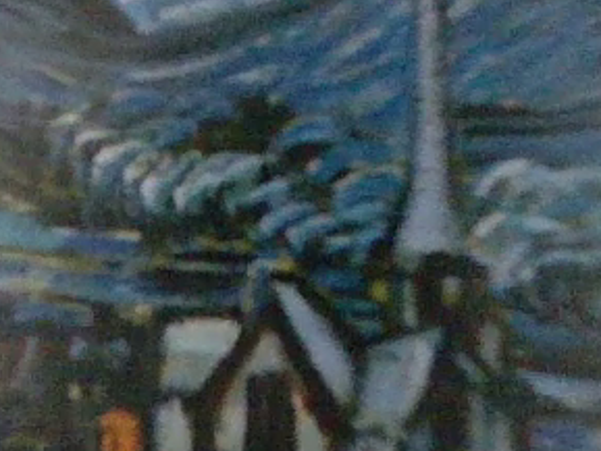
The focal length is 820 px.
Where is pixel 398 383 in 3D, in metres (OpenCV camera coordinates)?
(0.005, 0.008, 0.043)

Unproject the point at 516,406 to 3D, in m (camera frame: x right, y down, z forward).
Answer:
(0.010, 0.009, 0.043)

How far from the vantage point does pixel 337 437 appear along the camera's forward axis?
4.2 centimetres

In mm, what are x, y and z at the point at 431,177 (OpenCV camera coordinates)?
(6, -2, 43)

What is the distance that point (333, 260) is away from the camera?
1.67 inches

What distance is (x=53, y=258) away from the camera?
0.135 ft

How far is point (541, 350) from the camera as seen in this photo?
0.043m

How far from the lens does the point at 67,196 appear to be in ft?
0.136

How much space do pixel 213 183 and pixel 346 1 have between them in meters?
0.012

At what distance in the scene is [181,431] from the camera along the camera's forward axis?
0.137ft

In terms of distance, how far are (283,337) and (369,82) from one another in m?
0.014

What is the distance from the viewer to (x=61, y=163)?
4.1 cm

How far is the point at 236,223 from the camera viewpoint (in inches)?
1.66

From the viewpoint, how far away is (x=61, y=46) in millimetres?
41
